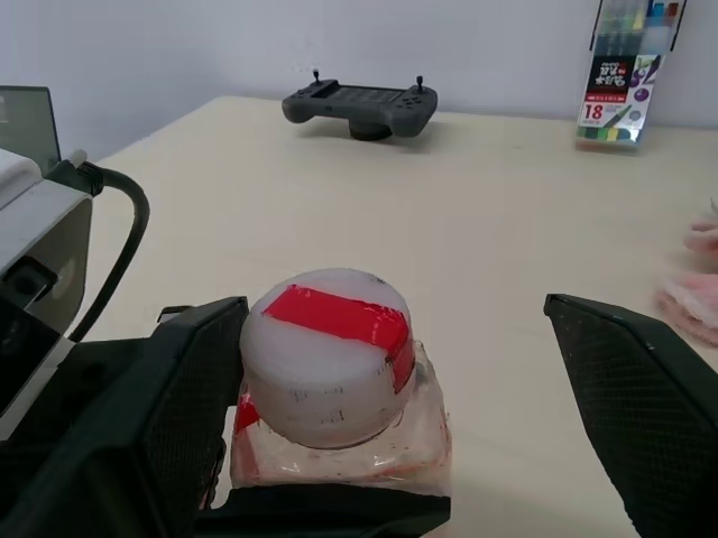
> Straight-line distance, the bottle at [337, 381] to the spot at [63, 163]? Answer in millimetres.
112
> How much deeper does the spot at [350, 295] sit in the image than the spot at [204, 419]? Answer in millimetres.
27
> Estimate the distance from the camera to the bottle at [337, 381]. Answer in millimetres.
88
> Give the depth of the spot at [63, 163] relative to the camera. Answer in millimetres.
134
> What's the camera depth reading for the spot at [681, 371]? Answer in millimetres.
65
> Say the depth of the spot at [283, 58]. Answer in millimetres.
752
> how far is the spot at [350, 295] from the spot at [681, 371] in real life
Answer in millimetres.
63
